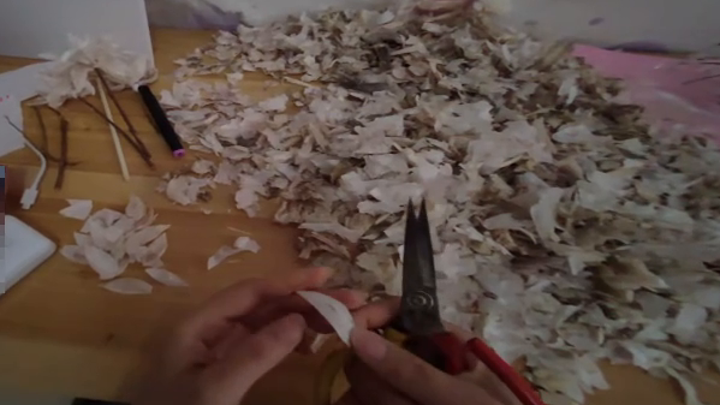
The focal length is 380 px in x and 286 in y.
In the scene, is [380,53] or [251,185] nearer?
[251,185]

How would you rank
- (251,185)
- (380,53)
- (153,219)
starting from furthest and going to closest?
(380,53) → (251,185) → (153,219)

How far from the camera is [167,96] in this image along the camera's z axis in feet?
1.318

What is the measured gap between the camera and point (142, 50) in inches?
14.39

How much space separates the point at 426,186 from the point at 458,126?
0.384 feet

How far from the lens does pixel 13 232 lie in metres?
0.277

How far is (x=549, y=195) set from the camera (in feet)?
1.256

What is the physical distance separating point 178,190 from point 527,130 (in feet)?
1.192

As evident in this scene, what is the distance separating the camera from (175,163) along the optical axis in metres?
0.367

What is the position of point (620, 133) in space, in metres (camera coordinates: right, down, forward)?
(0.274, -0.110, 0.525)

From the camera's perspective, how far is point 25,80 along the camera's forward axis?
0.362 meters

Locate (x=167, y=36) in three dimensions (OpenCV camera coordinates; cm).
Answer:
(-27.8, -33.0, 47.3)

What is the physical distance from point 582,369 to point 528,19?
1.755 feet

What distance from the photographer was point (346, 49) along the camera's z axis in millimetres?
491

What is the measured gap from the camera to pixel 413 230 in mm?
235

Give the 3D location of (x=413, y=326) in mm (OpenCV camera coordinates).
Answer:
(21, 80, 227)

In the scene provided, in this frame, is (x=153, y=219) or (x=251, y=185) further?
(x=251, y=185)

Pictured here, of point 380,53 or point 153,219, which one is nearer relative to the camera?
point 153,219

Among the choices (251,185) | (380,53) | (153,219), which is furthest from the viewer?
(380,53)

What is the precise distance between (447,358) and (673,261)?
0.920ft

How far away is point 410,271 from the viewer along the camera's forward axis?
0.756 feet

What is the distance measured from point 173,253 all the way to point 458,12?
529 mm

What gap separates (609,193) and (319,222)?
26.9 centimetres
